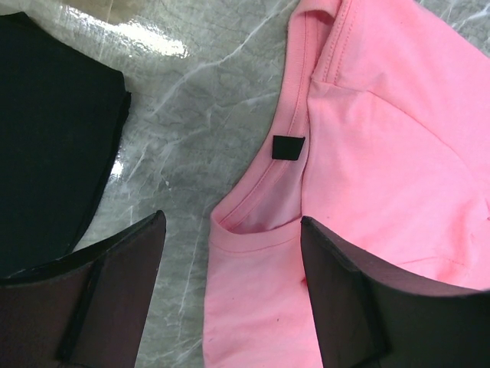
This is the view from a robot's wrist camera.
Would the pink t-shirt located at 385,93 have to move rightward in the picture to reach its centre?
No
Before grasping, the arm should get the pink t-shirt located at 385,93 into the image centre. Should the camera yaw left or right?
Right
